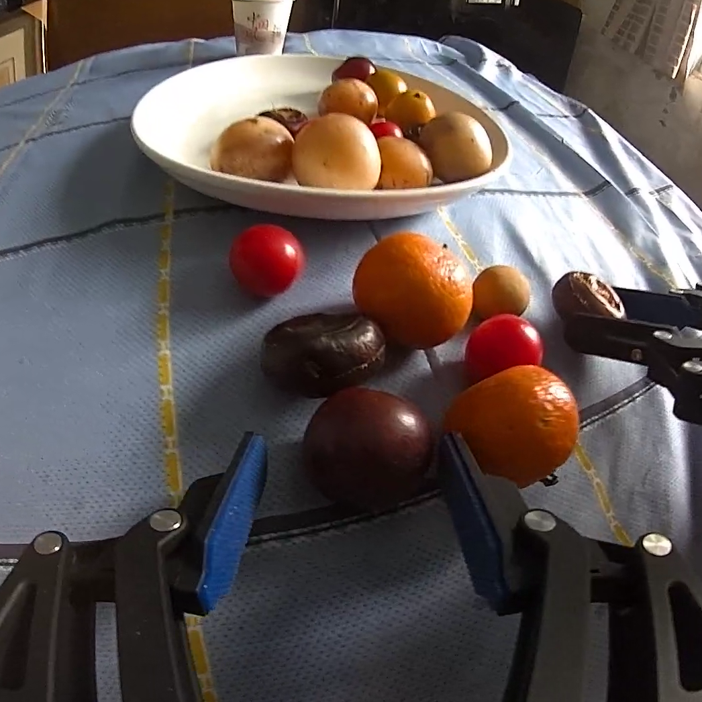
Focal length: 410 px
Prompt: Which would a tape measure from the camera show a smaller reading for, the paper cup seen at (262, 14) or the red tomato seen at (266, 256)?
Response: the red tomato

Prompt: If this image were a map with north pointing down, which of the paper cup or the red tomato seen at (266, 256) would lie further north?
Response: the red tomato

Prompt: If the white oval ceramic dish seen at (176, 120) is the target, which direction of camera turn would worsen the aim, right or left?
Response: right

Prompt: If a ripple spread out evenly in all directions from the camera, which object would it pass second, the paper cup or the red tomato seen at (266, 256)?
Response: the paper cup

